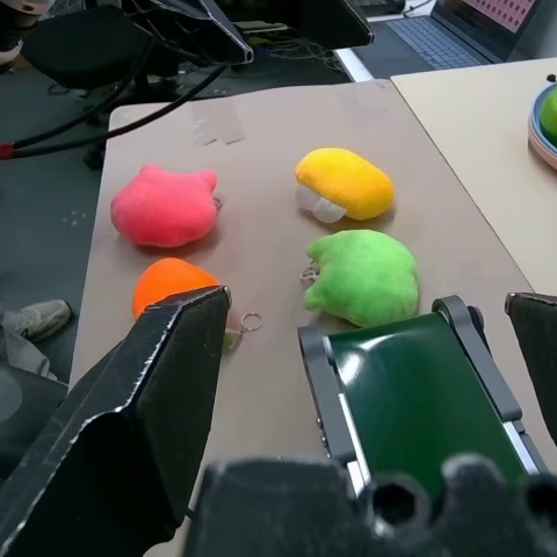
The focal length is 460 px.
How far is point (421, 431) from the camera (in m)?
0.25
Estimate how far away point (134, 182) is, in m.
0.42
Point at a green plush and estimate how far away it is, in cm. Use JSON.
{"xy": [367, 283], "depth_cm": 34.7}
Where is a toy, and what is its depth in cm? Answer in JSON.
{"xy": [165, 209], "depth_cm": 40.6}
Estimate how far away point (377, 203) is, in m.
0.44
